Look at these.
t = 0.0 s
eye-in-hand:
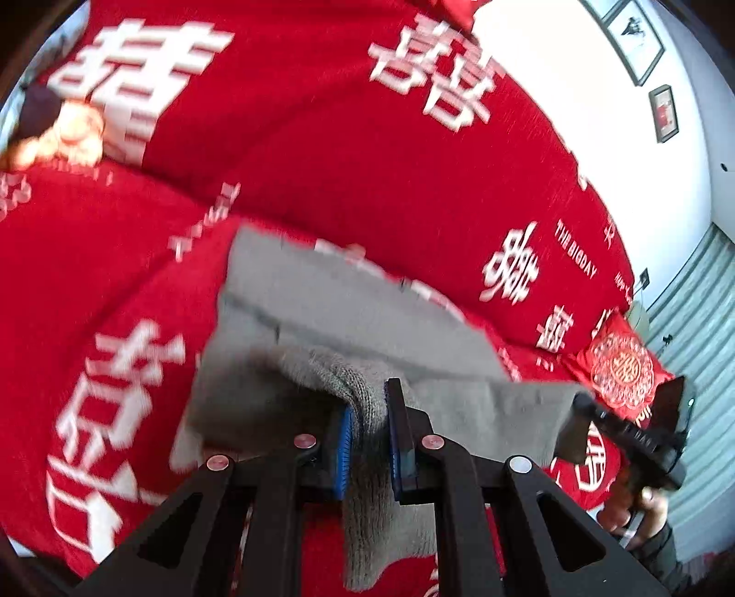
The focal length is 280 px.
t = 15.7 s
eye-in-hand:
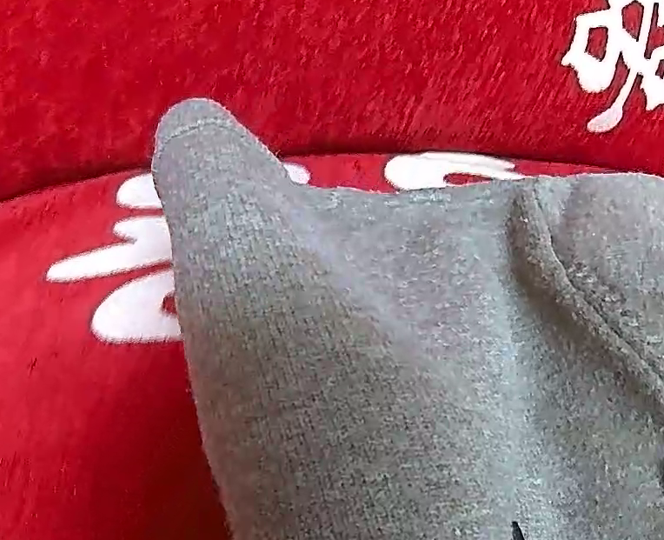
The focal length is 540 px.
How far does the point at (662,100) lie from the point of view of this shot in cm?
39.0
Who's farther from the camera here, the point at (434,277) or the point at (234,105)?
point at (234,105)
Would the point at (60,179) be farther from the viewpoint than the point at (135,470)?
Yes
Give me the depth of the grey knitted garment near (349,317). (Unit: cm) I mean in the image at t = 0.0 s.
30.0
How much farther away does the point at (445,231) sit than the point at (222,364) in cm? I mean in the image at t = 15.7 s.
6.6
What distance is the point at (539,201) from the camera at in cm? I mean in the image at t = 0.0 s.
52.9
